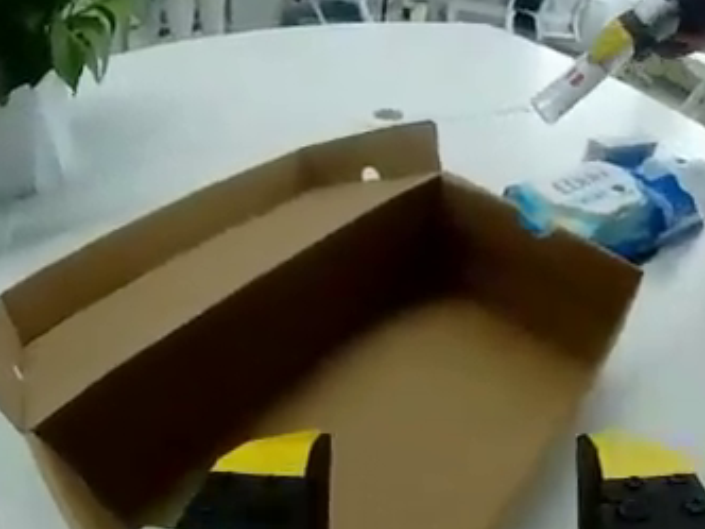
Let me know the depth of pixel (115, 496).
188 millimetres

Which one is less deep in the scene, pixel (644, 75) or pixel (695, 357)?
pixel (695, 357)

camera to pixel (544, 402) distance pls
259 millimetres

Which is closest to the camera between pixel (298, 272) and pixel (158, 32)?
pixel (298, 272)

Report the depth value at pixel (642, 219).
339 millimetres

